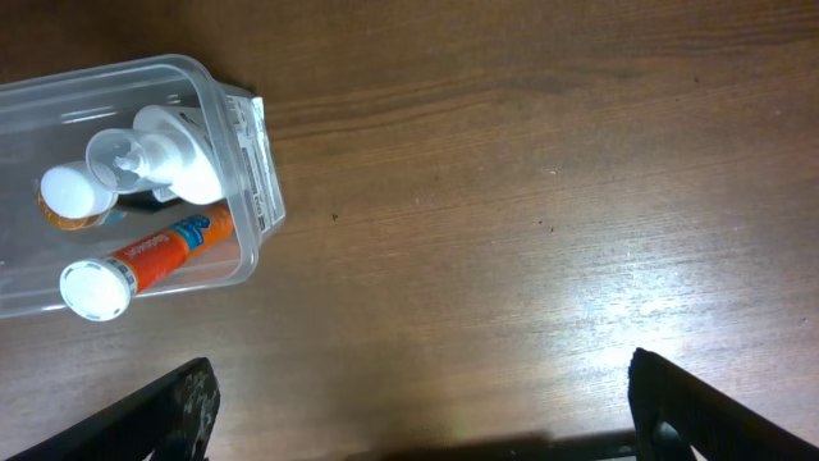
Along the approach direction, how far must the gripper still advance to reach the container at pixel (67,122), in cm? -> 26.2
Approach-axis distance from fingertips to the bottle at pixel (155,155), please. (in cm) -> 13.1
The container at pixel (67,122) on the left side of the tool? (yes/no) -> Yes.
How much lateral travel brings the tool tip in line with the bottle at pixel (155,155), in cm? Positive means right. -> -12.7
